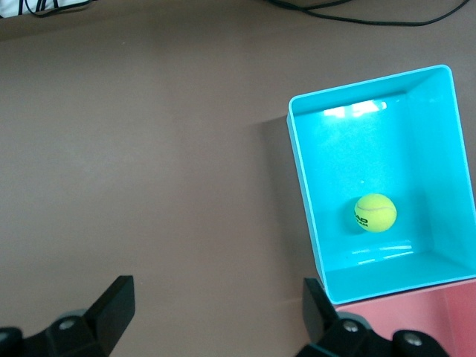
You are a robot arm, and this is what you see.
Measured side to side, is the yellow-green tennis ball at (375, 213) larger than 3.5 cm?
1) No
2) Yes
2
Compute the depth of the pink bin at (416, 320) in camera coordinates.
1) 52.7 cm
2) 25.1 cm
1
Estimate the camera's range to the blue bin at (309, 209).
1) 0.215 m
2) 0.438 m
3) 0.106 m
2
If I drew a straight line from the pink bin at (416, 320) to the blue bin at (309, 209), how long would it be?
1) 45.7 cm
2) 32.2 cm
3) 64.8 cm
2
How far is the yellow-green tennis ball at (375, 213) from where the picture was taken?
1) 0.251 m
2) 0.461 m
2
